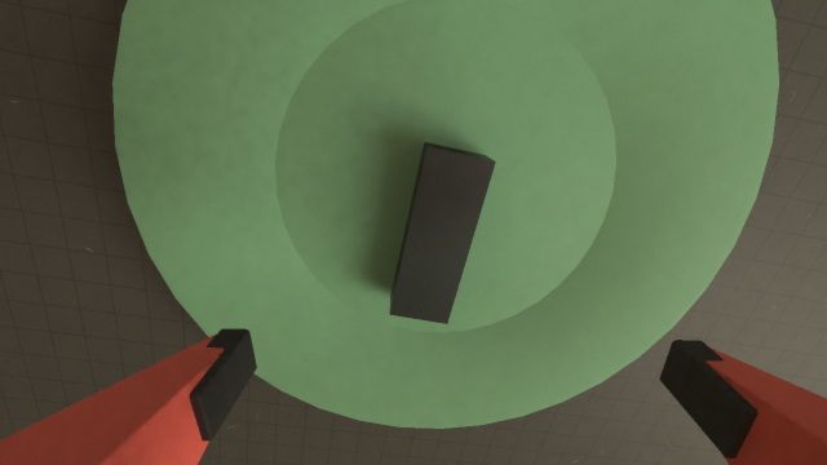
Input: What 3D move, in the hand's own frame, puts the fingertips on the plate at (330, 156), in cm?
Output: left 4.6, up 4.1, forward 6.4
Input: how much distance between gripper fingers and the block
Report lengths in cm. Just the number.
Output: 5.3
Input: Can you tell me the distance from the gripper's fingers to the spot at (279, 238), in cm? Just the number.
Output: 9.3
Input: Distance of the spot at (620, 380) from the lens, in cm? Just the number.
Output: 18.8
